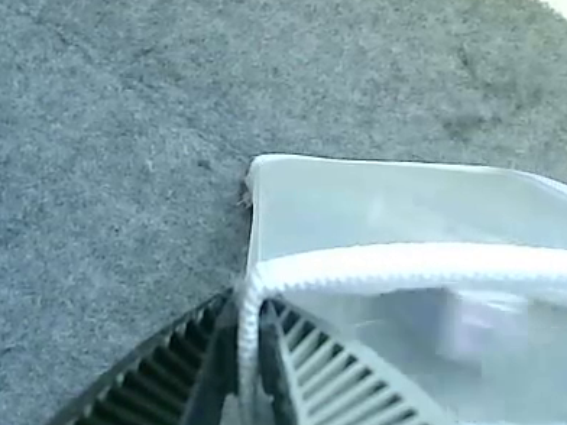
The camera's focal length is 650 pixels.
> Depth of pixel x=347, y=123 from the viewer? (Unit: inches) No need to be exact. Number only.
12
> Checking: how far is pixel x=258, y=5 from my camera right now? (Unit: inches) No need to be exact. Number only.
13
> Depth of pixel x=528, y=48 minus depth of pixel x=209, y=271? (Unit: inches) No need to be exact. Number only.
2
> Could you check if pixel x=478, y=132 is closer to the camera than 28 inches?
yep
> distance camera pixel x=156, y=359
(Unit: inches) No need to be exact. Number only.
4
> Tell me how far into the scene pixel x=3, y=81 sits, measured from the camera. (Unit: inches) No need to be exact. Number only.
12
